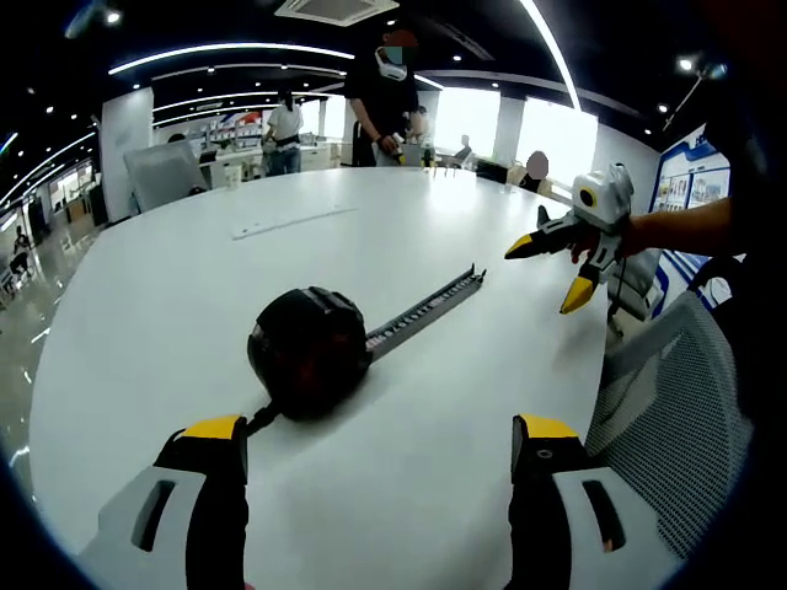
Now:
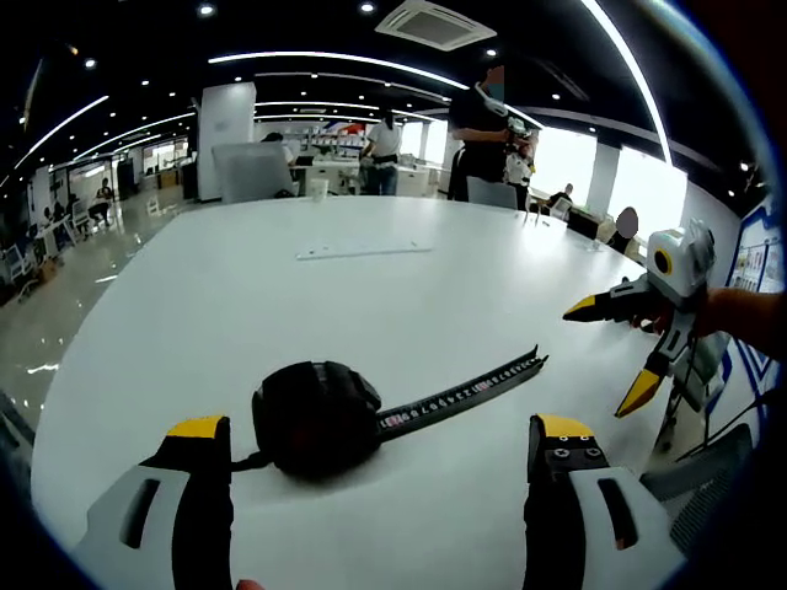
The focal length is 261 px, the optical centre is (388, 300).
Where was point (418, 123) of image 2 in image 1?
[315, 101]
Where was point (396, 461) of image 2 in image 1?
[385, 380]
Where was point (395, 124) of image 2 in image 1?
[294, 105]
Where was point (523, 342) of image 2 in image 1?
[459, 267]
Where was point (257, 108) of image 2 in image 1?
[155, 114]
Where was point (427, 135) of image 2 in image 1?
[325, 112]
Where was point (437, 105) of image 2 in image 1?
[333, 80]
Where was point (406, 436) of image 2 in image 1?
[387, 356]
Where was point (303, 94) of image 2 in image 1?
[199, 90]
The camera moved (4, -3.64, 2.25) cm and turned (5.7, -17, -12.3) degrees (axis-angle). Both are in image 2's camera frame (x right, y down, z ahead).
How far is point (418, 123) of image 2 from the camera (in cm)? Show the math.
Match in image 1: (315, 101)
Lens distortion: too large to triangulate
Depth ≈ 556.2 cm
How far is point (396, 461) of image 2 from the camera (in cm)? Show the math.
Match in image 1: (385, 380)
Lens distortion: too large to triangulate
Depth ≈ 18.5 cm
